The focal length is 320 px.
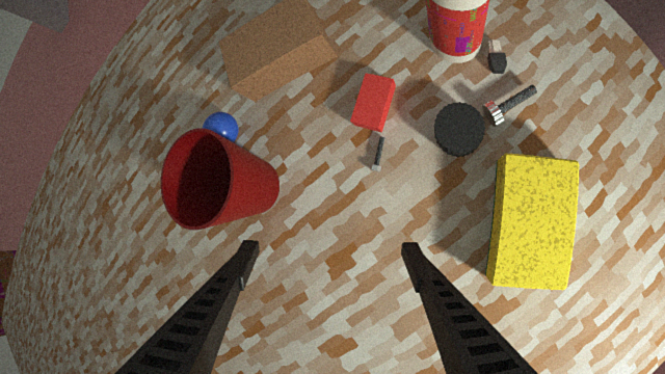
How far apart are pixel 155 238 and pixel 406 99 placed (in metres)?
0.377

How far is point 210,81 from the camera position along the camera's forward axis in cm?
39.0

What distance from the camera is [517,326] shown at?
25.6cm

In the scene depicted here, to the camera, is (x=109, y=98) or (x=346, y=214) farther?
(x=109, y=98)

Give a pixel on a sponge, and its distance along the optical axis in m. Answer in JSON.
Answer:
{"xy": [533, 221], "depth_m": 0.228}

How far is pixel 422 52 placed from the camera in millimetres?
304

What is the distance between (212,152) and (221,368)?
0.279 meters

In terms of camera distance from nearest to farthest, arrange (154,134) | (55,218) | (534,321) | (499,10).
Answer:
1. (534,321)
2. (499,10)
3. (154,134)
4. (55,218)

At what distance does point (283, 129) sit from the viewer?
1.144 ft

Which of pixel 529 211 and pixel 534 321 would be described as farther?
pixel 534 321

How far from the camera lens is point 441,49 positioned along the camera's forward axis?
0.914 ft

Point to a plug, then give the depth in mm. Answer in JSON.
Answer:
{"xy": [496, 58], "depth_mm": 266}

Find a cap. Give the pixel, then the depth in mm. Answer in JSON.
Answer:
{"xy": [458, 129], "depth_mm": 266}

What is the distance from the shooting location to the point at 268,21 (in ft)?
1.009

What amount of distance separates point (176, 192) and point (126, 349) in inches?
14.75

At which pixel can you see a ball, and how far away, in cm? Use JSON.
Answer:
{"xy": [222, 125], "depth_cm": 33.2}

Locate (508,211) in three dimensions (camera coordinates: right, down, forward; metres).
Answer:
(0.145, 0.020, 0.236)

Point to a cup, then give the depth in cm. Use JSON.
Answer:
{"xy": [209, 180], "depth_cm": 32.5}

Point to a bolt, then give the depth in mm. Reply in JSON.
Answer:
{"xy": [378, 155], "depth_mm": 305}

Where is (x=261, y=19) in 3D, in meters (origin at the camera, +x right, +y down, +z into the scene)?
(-0.078, -0.183, 0.311)

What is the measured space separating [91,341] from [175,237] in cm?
37.6

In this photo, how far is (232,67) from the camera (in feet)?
1.041

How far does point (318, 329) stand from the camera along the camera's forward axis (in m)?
0.320
